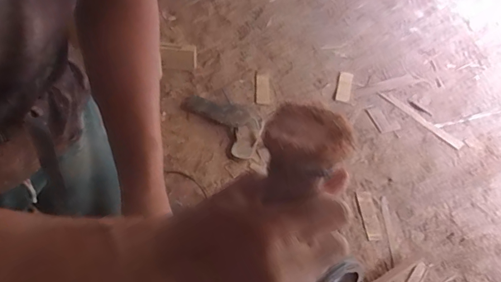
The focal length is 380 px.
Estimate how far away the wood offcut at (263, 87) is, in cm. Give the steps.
Endpoints: (263, 73), (263, 105)
Real span ~ 13.8 cm
Apparent span = 105 - 73 = 32 px
Distance from the camera = focal length * real span / apparent span = 380 * 13.8 / 32 = 163.9 cm
